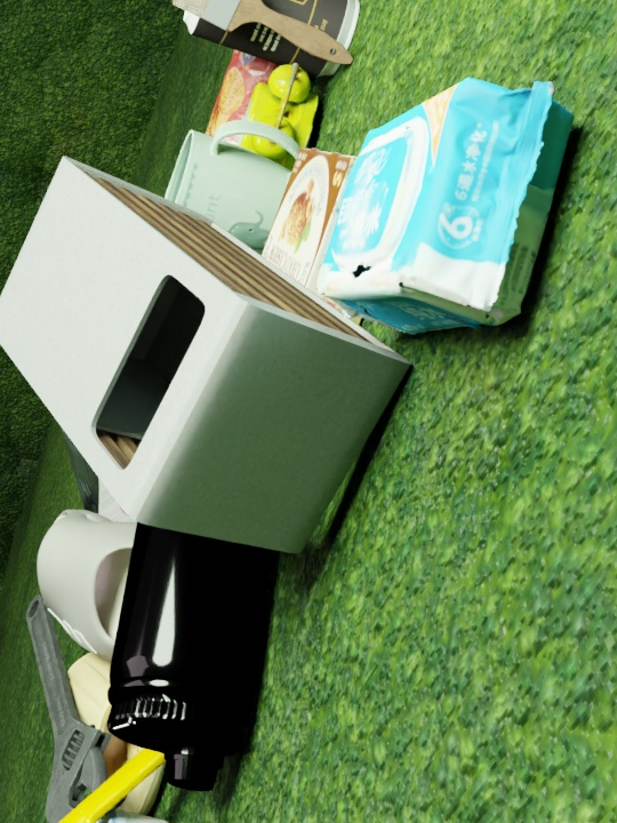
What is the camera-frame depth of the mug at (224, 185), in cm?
81.3
